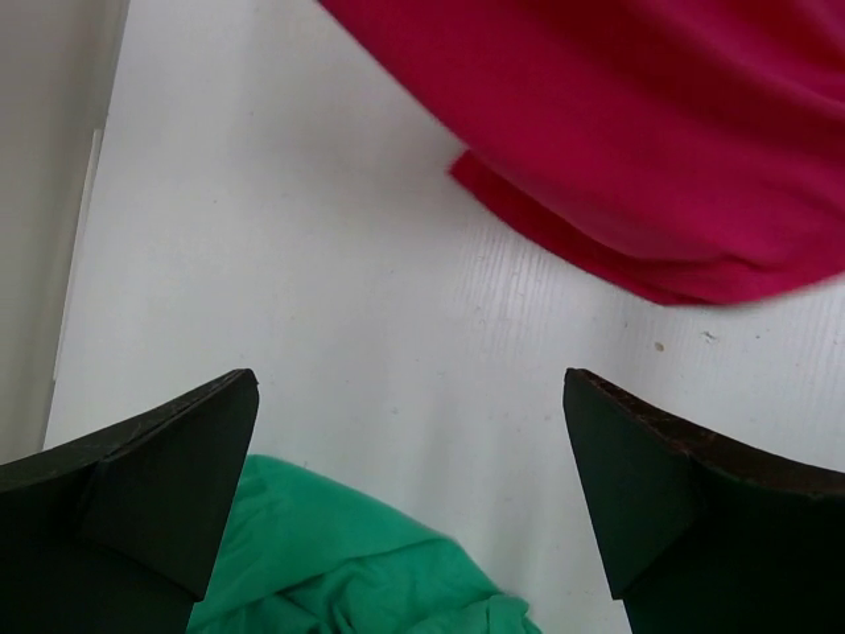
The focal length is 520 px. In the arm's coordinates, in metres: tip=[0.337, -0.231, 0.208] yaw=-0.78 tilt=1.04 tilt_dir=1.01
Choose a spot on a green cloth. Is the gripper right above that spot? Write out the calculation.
Green cloth: at (314, 560)
Going straight down, the gripper lands at: (525, 381)
Gap right in the picture ≈ -0.144 m
Gap up in the picture ≈ -0.120 m
Picture right, in the arm's axes = (cos(yaw), sin(yaw)) = (cos(-0.78), sin(-0.78)) = (0.711, -0.703)
Picture up, in the arm's axes = (-sin(yaw), cos(yaw)) = (0.703, 0.711)
Move = gap right × picture right + gap up × picture up = -0.144 × (0.711, -0.703) + (-0.120) × (0.703, 0.711) = (-0.187, 0.016) m
Target = tip + move = (0.337, -0.231) + (-0.187, 0.016) = (0.150, -0.215) m
Distance to move = √((-0.187)² + 0.016²) = 0.188 m
Lined up (within 0.02 m)? 0.188 ≥ 0.02, so no
